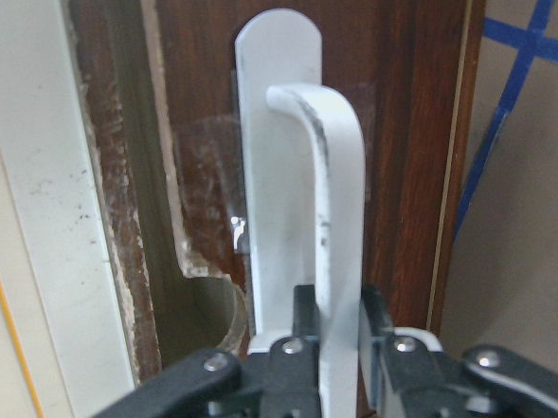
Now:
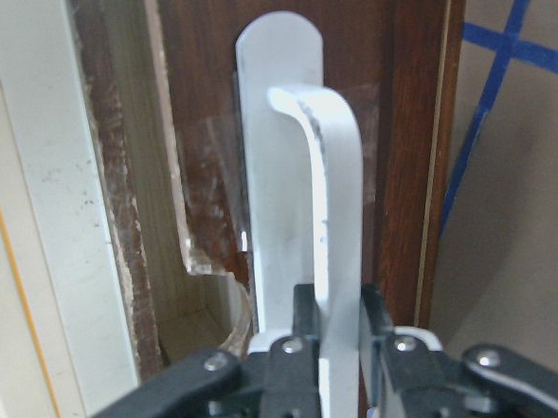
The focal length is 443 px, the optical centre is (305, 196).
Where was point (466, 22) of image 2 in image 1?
[487, 17]
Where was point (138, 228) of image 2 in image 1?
[140, 245]
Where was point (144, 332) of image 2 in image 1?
[146, 357]
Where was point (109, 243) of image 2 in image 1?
[107, 261]
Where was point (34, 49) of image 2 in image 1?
[21, 44]
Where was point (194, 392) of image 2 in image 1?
on the gripper
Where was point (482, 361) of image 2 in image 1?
on the gripper
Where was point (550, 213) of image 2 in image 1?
out of view
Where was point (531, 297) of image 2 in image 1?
[554, 307]
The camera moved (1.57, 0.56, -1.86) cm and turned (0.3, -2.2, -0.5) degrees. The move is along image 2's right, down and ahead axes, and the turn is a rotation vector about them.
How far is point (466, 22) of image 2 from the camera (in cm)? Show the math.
In image 1: (487, 17)
Lens distortion: small
Corrected for the turn = (487, 17) rotated by (-0.3, 2.2, 0.5) degrees = (508, 18)
Shift in x = 508 − 466 = 42 px
Pixels from centre = 508 − 305 = 203 px
Depth = (focal length × move right − pixels from centre × move ahead) / shift = (443 × 1.57 − 203 × (-1.86)) / 42 = (695.51 − (-377.58)) / 42 = 1073.09 / 42 = 25.5 cm
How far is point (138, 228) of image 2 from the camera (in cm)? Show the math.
In image 1: (140, 245)
Lens distortion: small
Corrected for the turn = (140, 245) rotated by (-0.3, 2.2, 0.5) degrees = (159, 245)
Shift in x = 159 − 138 = 21 px
Pixels from centre = 159 − 305 = -146 px
Depth = (focal length × move right − pixels from centre × move ahead) / shift = (443 × 1.57 − (-146) × (-1.86)) / 21 = (695.51 − 271.56) / 21 = 423.95 / 21 = 20.2 cm
